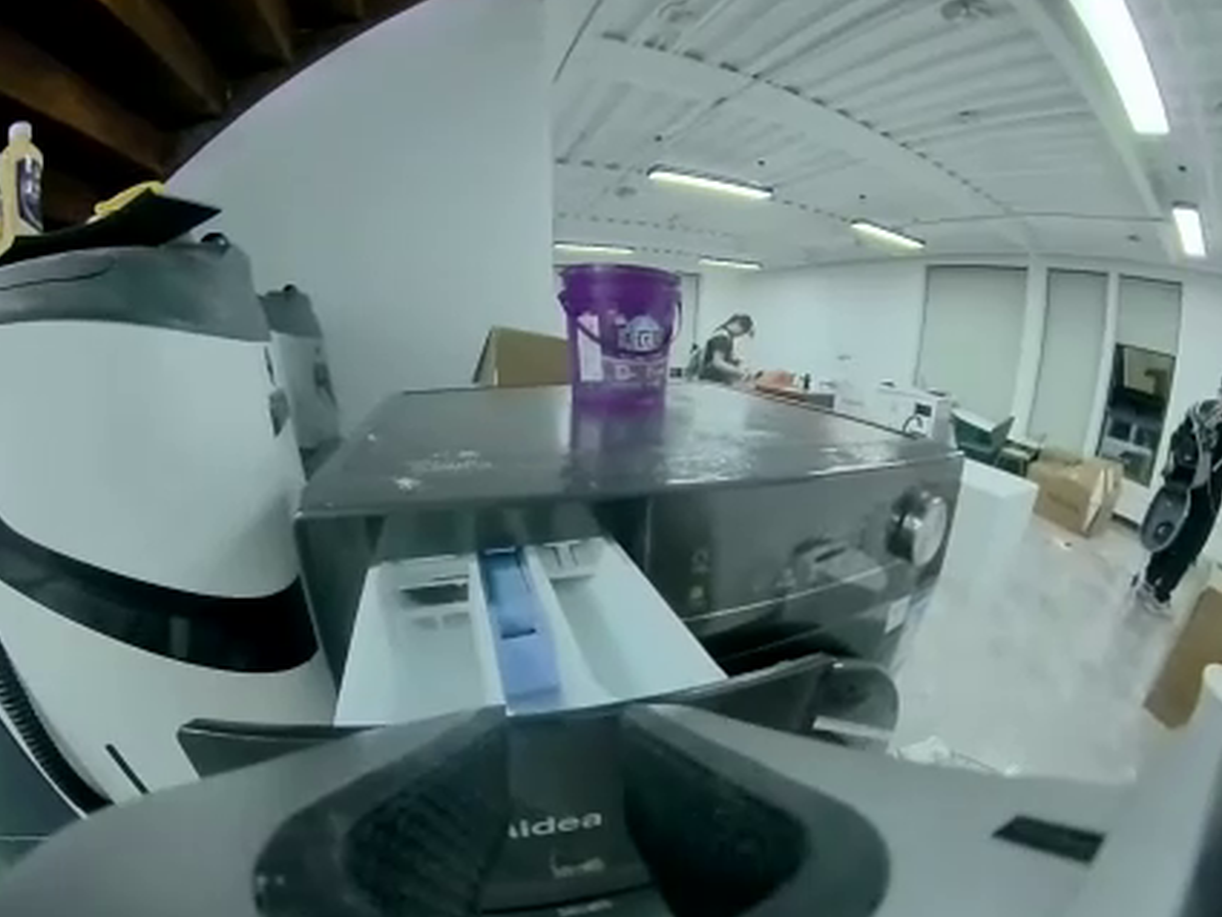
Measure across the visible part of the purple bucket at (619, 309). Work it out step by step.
Real size ≈ 13.6 cm
Edges: (570, 336), (671, 336)
Apparent size = 671 - 570 = 101 px
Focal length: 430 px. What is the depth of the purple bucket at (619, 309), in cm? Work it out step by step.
Distance from the camera = focal length × real size / apparent size = 430 × 13.6 / 101 = 57.9 cm
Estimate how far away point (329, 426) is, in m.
1.22
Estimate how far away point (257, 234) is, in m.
1.18
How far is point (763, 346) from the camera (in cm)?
569.9
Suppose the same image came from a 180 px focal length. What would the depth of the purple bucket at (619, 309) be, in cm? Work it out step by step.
Distance from the camera = focal length × real size / apparent size = 180 × 13.6 / 101 = 24.2 cm
